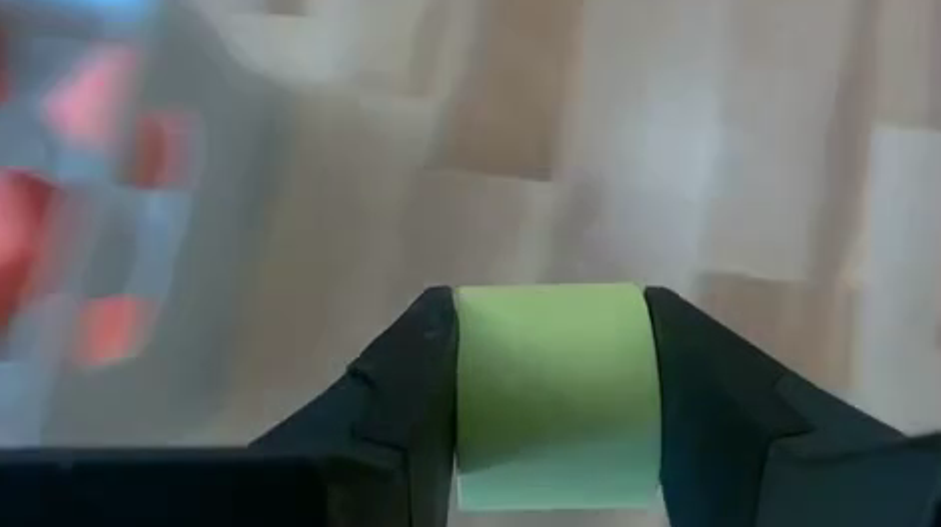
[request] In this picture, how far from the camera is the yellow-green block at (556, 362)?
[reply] 8.7 centimetres.
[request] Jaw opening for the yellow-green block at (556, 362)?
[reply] 2.7 centimetres.
